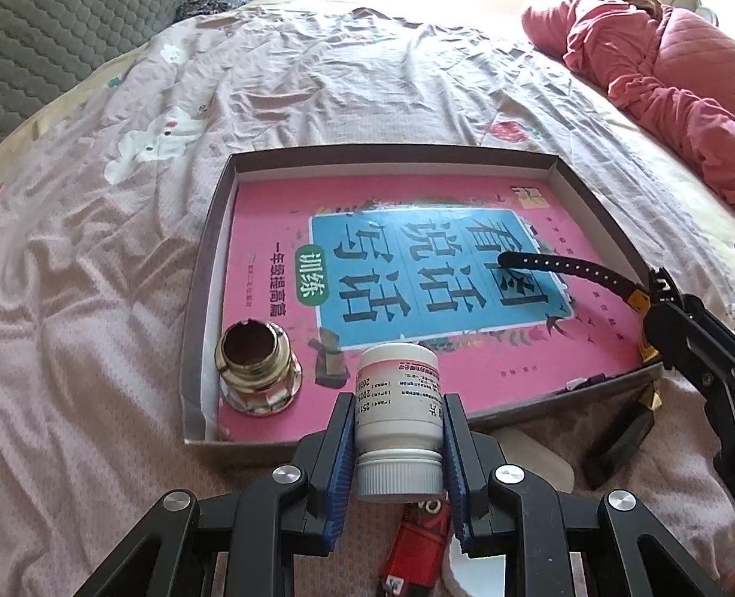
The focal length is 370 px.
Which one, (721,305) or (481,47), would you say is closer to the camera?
(721,305)

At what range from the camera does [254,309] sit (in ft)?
0.694

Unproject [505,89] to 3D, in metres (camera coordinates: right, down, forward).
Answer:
(0.200, -0.319, 0.466)

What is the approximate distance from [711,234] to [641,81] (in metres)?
0.443

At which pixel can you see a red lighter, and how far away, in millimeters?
(411, 563), 131 millimeters

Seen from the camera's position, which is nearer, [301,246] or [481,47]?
[301,246]

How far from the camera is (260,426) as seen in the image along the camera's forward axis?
168mm

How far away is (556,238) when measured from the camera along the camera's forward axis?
10.67 inches

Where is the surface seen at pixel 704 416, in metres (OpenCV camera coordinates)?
(0.235, 0.083, 0.169)

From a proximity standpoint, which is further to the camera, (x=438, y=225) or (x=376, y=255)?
(x=438, y=225)

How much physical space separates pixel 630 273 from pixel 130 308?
364mm

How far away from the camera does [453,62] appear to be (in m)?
0.550

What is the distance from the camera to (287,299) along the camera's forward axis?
0.217 metres

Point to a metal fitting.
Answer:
(255, 368)

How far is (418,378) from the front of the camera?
105 mm

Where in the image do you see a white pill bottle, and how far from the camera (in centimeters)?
(398, 412), 9.7 centimeters

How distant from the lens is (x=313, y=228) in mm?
257

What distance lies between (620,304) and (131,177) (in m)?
0.437

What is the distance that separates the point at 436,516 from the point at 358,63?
1.895ft

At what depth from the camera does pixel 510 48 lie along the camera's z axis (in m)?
0.657

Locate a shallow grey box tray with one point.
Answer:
[199, 305]

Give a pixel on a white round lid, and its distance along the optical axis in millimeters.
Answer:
[477,581], 119 millimeters

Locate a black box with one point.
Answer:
(617, 439)
